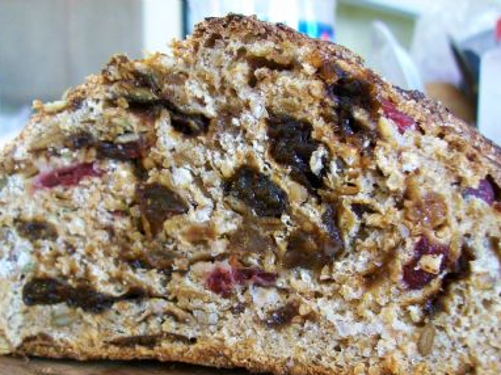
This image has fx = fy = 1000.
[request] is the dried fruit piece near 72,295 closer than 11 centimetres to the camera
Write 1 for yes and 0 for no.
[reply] 0
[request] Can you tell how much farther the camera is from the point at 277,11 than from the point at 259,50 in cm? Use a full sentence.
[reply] The depth offset of the point at 277,11 relative to the point at 259,50 is 10.4 centimetres.
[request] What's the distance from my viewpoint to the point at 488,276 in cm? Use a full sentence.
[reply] The camera is separated from the point at 488,276 by 17.4 centimetres.
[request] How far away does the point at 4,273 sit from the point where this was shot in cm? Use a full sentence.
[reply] The range from the camera to the point at 4,273 is 20.0 centimetres.
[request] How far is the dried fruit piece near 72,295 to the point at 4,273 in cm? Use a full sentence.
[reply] Taking depth into account, the dried fruit piece near 72,295 and the point at 4,273 are 1.5 centimetres apart.
